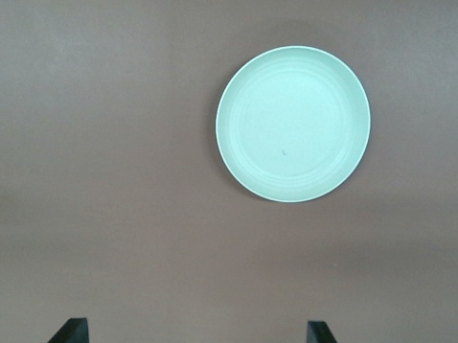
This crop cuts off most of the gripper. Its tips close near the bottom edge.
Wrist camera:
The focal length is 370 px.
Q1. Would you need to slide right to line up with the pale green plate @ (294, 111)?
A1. Yes

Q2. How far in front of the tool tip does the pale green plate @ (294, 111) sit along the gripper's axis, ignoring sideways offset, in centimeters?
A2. Close to 40.4 cm.

